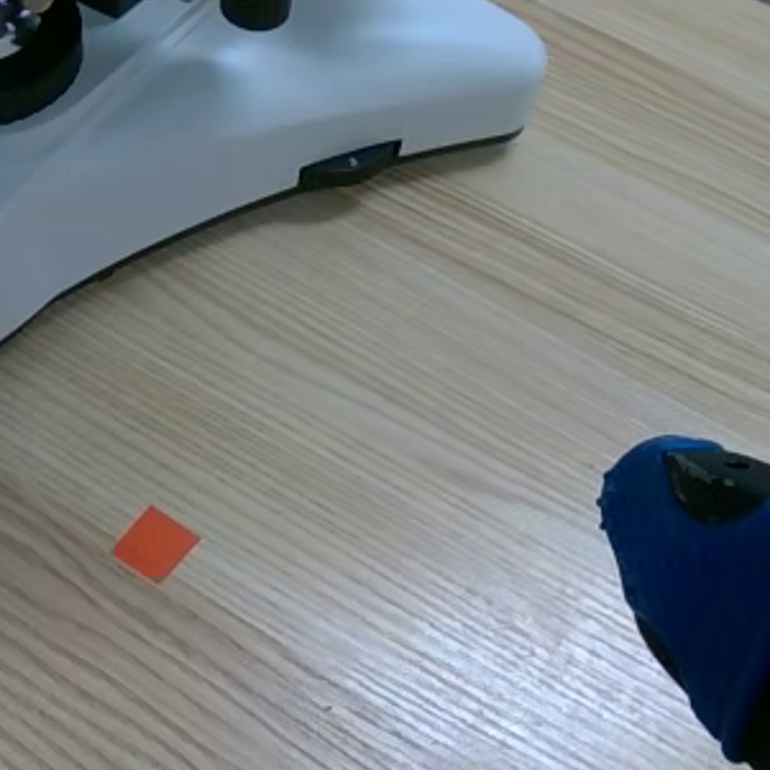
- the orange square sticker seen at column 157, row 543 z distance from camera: 30.3 centimeters.
